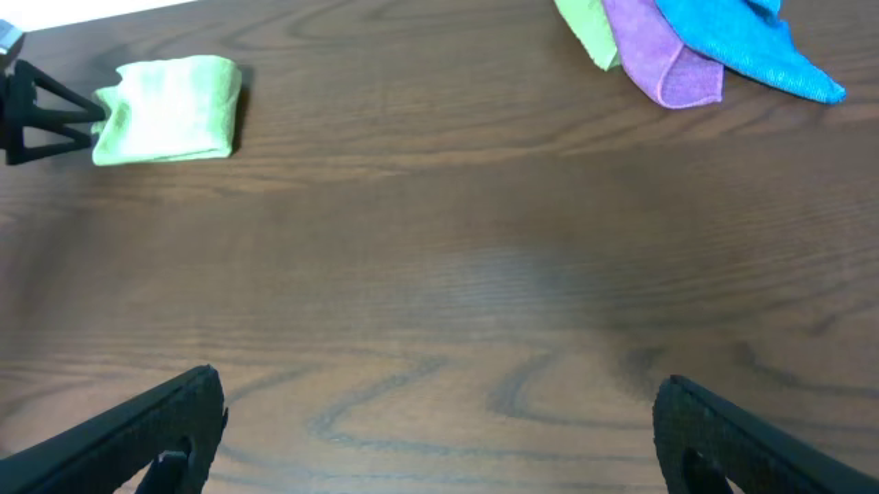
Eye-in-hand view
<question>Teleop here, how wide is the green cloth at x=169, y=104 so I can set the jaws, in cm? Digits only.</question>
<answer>14.0</answer>
